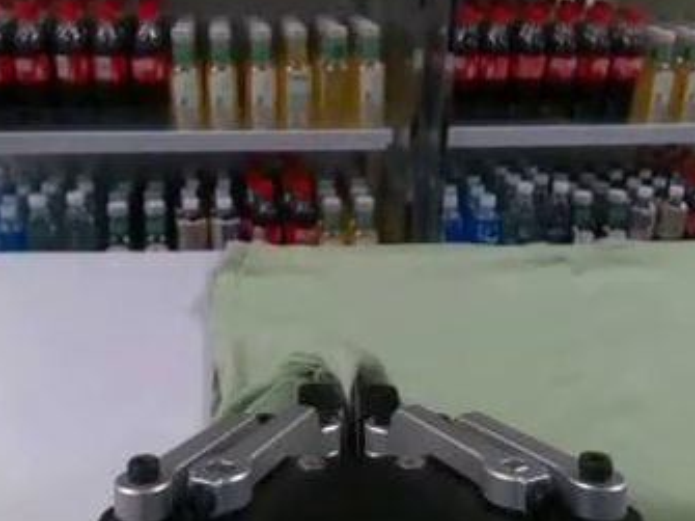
checking depth order, pixel (152,231) or pixel (588,162) nearer the camera? Answer: pixel (152,231)
Which would the camera see as farther away: pixel (152,256) or pixel (187,92)? Answer: pixel (187,92)
What distance is there between pixel (152,256) and pixel (152,231)? I need it in m. Answer: 0.84
What depth does the camera see pixel (606,445) at? I need it in m. Answer: 0.36
How far away from the viewer does pixel (648,138) sit? I need it in m. Answer: 1.45
Find the distance between pixel (571,250) and the camera. I need it in m. Answer: 0.60
